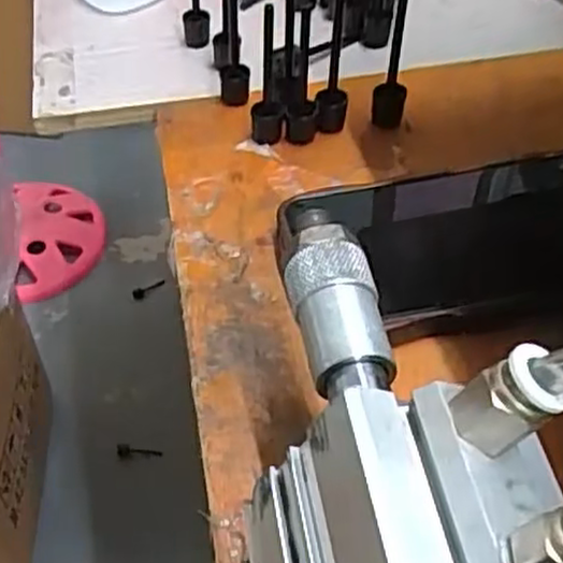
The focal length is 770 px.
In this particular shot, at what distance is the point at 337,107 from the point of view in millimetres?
377

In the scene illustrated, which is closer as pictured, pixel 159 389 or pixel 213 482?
pixel 213 482

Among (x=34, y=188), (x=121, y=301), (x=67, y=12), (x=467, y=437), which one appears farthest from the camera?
(x=34, y=188)

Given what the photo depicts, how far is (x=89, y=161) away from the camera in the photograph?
1562 mm

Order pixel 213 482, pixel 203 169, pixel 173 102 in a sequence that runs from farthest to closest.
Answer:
pixel 173 102
pixel 203 169
pixel 213 482

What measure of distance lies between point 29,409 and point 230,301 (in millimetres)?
750

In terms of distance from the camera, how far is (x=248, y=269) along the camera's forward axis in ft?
1.056

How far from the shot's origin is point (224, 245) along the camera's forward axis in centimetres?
33.0

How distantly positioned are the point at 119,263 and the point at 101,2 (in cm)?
87.7

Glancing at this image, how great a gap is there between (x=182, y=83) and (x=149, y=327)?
2.777 ft

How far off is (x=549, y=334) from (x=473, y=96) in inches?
5.68

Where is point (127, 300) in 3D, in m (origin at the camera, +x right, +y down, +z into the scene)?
(-0.262, 0.034, 1.276)

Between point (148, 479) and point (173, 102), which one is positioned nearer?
point (173, 102)

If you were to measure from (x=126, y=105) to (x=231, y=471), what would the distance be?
22.4cm

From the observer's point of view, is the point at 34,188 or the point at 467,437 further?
the point at 34,188

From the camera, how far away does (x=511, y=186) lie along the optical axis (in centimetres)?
39.1

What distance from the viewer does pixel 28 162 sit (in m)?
1.606

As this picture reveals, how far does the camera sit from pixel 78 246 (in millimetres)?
1327

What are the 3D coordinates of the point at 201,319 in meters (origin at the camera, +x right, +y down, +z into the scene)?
(-0.032, 0.016, 0.302)

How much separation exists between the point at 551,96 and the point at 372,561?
0.304 metres

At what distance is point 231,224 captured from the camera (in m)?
0.340

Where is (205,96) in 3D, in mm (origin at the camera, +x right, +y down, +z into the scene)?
(-41, -93, 407)

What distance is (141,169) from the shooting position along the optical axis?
1.528 metres
